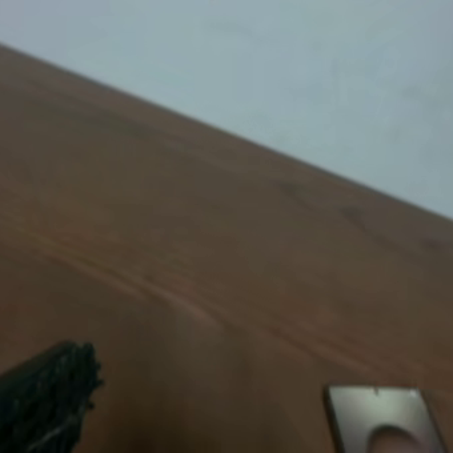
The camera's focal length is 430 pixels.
Measured at the fingertips, my distance to the phone is 22.7 centimeters.
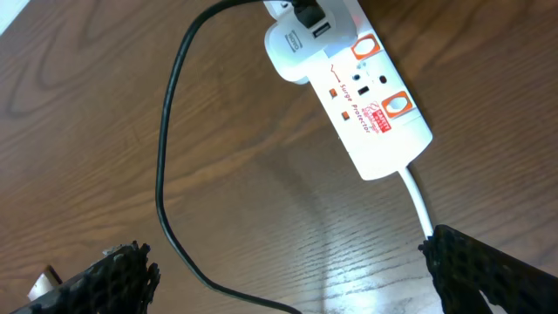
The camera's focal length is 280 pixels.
Measured at the fingertips, my distance to the white adapter @ (334,56) is 16.8 centimeters.
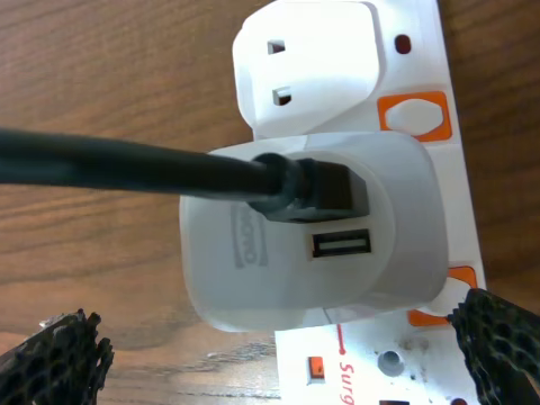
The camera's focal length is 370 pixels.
Measured at the fingertips, my distance to the white adapter @ (280,276) is 2.0 centimeters.
